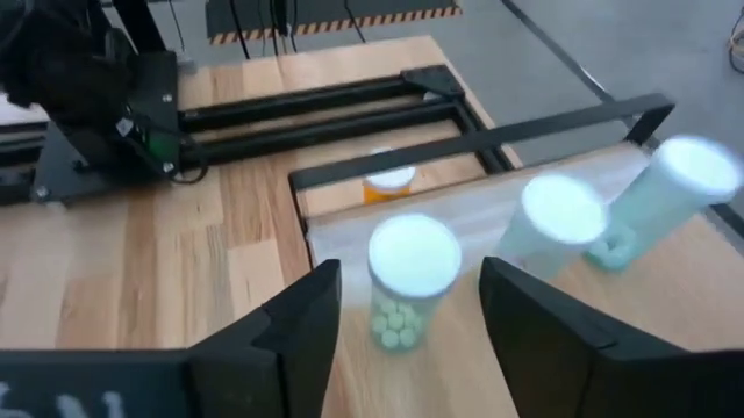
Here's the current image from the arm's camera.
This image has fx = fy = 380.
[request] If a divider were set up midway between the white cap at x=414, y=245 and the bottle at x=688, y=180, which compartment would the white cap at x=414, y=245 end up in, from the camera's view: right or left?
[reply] left
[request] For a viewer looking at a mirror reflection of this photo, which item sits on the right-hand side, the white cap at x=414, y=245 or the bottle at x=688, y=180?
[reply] the white cap
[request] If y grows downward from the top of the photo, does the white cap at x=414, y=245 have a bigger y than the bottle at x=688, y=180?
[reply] yes
